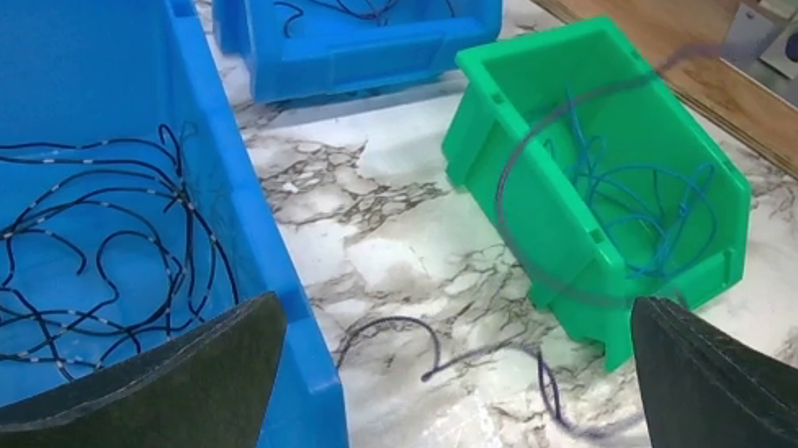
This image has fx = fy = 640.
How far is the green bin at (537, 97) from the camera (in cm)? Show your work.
Actual span ≈ 13.2 cm
Edge pixels: (502, 236), (683, 107)
Span in the image = √((683 − 502)² + (236 − 107)²) = 222 px
Distance from the camera = focal length × actual span ÷ span in the image = 640 × 13.2 ÷ 222 = 38.1 cm
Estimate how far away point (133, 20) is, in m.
0.27
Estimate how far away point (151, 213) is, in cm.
31.5
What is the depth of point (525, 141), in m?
0.32
